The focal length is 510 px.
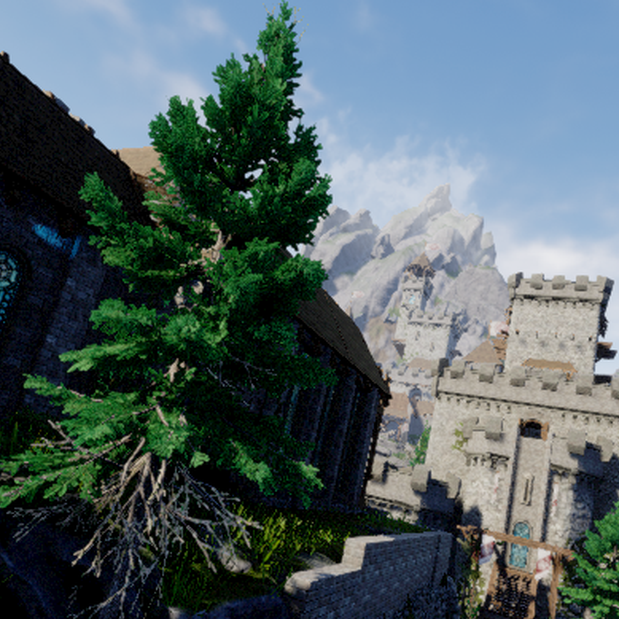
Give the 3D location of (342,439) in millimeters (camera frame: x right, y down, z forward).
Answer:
(1444, 5578, 21021)

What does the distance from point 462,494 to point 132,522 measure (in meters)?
48.2

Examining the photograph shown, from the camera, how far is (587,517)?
4204 cm

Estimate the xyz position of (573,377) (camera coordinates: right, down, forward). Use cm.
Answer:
(3115, 822, 5822)

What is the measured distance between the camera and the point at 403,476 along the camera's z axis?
4367 centimetres

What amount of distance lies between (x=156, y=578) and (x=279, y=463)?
3.23 m

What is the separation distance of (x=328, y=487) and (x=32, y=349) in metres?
12.6

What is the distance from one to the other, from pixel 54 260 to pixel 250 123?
7.84m

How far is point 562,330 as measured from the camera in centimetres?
6080

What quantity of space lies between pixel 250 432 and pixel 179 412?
982 millimetres

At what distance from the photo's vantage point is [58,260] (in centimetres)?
1284

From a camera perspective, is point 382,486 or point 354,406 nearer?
point 354,406

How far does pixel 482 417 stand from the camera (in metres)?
50.4

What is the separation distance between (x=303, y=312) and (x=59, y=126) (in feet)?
28.4

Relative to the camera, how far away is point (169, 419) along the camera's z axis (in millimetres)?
5874

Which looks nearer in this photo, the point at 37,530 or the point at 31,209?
the point at 37,530

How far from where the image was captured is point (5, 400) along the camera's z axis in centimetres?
1174

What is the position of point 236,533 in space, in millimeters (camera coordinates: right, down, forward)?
(-1559, 4853, 10594)

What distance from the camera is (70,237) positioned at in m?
13.1

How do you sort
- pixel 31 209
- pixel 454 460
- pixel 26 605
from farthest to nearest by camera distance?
pixel 454 460, pixel 31 209, pixel 26 605

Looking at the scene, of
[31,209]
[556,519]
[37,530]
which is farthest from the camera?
[556,519]

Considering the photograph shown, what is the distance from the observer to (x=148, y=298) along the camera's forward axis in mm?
13930
